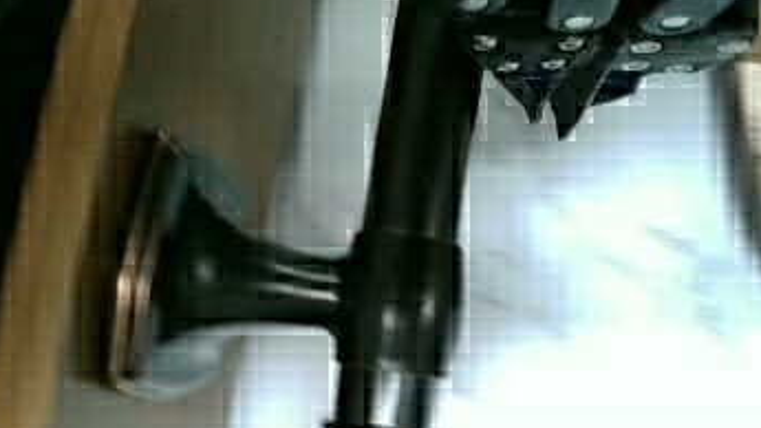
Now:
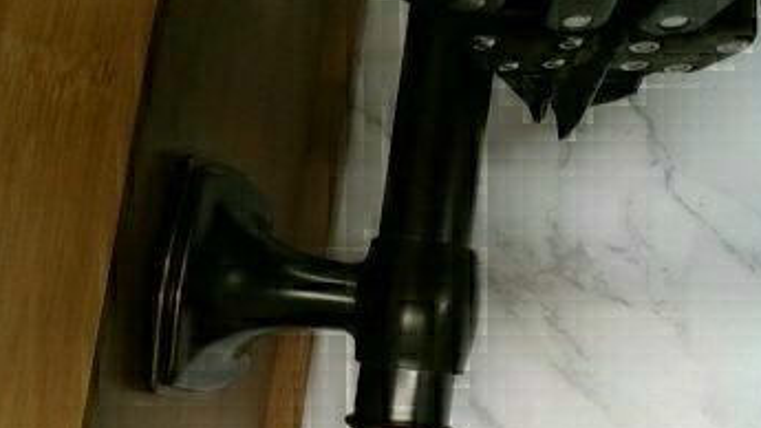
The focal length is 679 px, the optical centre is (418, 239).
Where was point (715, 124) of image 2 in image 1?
[603, 140]
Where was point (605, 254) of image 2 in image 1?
[494, 262]
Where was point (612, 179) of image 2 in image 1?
[503, 189]
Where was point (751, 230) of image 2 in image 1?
[633, 243]
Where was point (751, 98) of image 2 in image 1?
[638, 116]
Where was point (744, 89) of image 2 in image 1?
[632, 108]
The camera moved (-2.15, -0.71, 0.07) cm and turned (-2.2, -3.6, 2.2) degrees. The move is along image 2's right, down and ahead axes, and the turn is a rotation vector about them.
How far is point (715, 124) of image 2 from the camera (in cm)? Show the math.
Match in image 1: (603, 140)
Lens distortion: small
With the camera's turn undone = (603, 140) rotated by (2.2, 3.6, -2.2) degrees = (647, 103)
Disparity in x = 647 − 715 = -68 px
Pixels from centre = 647 − 418 = 229 px
Depth = (focal length × move right − pixels from centre × move ahead) / disparity = (679 × (-2.15) − 229 × 0.07) / (-68) = (-1459.85 − 16.03) / (-68) = -1475.88 / (-68) = 21.7 cm
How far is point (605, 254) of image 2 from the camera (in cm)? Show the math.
Match in image 1: (494, 262)
Lens distortion: small
With the camera's turn undone = (494, 262) rotated by (2.2, 3.6, -2.2) degrees = (538, 232)
Disparity in x = 538 − 605 = -67 px
Pixels from centre = 538 − 418 = 120 px
Depth = (focal length × move right − pixels from centre × move ahead) / disparity = (679 × (-2.15) − 120 × 0.07) / (-67) = (-1459.85 − 8.4) / (-67) = -1468.25 / (-67) = 21.9 cm
